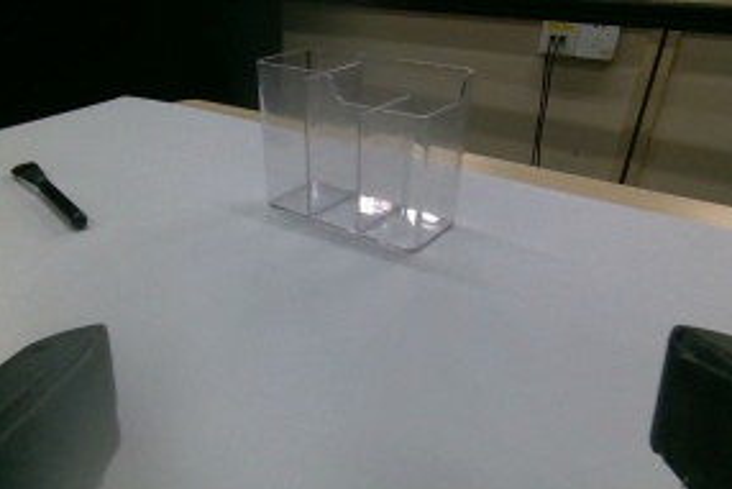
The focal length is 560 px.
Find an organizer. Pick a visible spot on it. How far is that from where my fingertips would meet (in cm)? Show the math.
Where the fingertips would meet: at (378, 338), depth ~ 11.2 cm
Organizer: at (364, 113), depth ~ 31.9 cm
Ahead = object depth - fingertip depth = 31.9 - 11.2 = 20.7 cm
Right of the fingertips ~ 0.9 cm
Down from the fingertips ~ -11.6 cm
Distance = sqrt(ahead**2 + right**2 + down**2) = sqrt(20.7**2 + 0.9**2 + (-11.6)**2) = 23.7 cm
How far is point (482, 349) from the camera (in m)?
0.269
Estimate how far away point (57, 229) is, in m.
0.380
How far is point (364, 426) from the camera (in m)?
0.227
